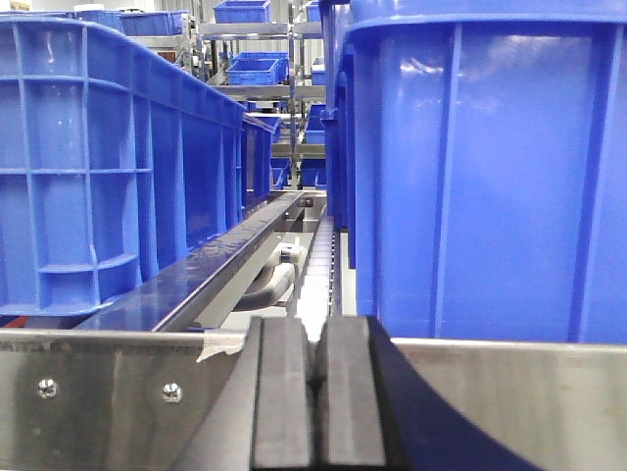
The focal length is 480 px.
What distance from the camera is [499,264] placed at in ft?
0.733

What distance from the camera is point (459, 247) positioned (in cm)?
22.2

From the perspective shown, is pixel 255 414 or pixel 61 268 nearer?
pixel 255 414

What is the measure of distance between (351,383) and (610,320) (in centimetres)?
18.4

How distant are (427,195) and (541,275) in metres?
0.064

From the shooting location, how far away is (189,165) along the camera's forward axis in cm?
44.6

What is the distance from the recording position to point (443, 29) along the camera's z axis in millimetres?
202

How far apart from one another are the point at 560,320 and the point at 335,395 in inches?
7.06

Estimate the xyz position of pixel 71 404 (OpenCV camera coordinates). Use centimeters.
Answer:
(-10.9, 8.3, 22.1)

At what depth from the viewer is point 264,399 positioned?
8.4 cm

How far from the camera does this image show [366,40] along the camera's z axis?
0.216 metres

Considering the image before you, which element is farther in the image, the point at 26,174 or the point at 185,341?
the point at 26,174

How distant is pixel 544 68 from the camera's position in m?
0.205

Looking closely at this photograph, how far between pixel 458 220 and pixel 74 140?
0.684ft

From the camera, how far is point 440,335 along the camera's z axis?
234mm

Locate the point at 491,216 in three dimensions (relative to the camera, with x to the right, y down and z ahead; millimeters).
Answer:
(80, -1, 220)

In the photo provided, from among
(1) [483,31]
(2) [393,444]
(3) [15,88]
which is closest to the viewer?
(2) [393,444]

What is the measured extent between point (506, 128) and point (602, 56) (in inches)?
1.81

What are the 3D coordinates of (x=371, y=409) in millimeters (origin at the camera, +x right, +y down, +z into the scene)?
(10, 33, 84)

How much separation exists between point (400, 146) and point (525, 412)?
0.430ft

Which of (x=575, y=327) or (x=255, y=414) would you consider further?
(x=575, y=327)

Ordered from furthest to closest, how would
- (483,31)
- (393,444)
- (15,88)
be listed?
(15,88) → (483,31) → (393,444)

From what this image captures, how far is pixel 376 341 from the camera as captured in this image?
10.1 cm
